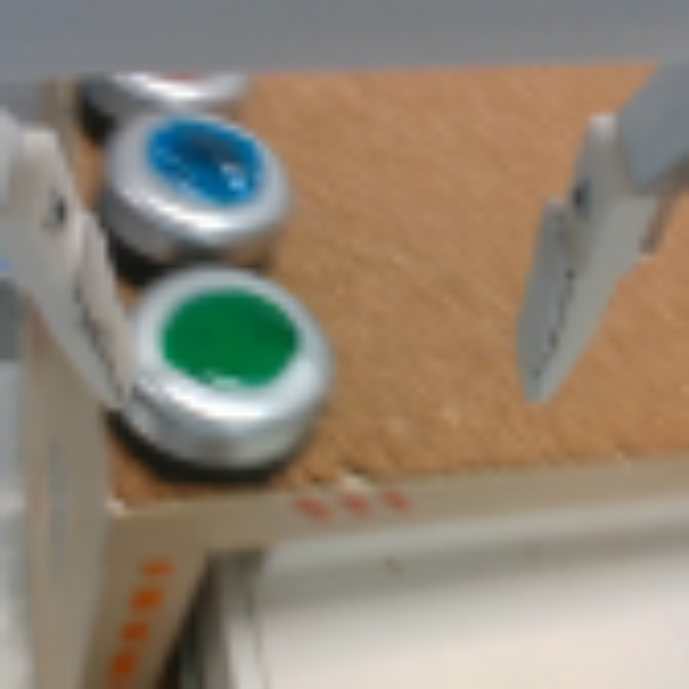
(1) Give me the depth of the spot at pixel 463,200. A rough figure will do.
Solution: Estimated at 41 cm.
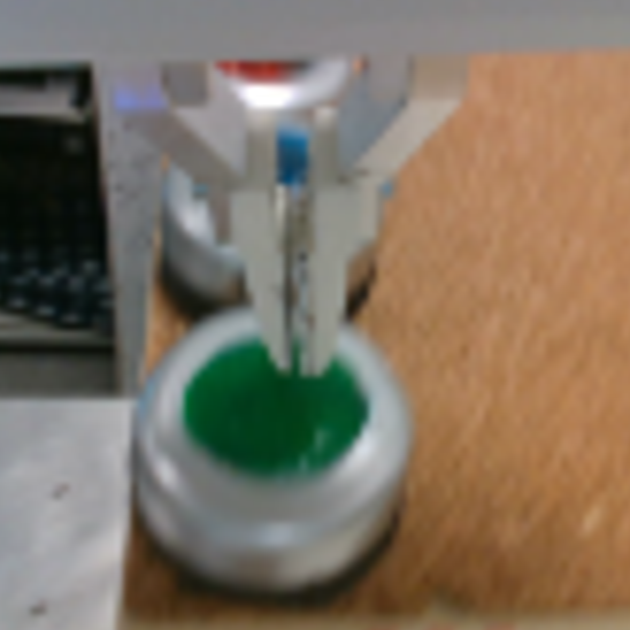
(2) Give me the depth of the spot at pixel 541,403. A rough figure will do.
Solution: Estimated at 25 cm.
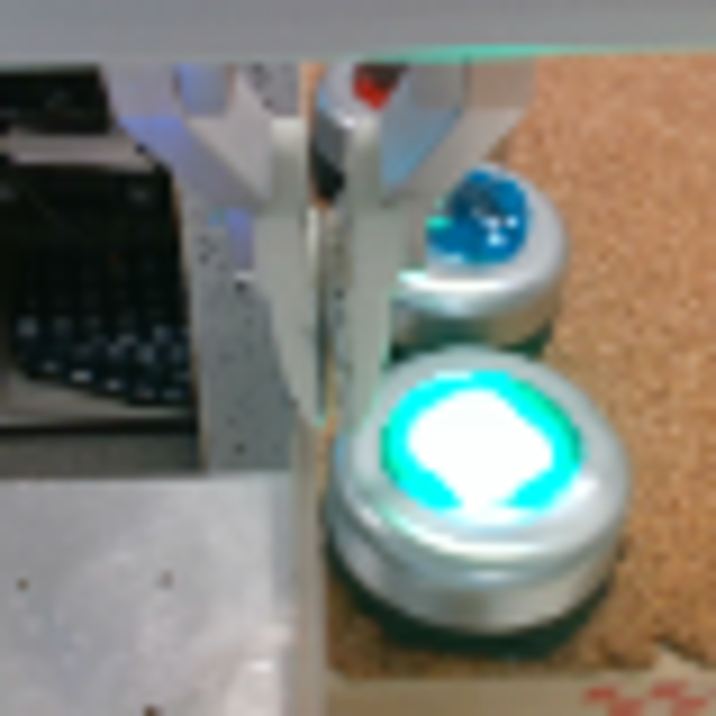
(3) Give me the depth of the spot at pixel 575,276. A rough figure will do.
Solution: Estimated at 31 cm.
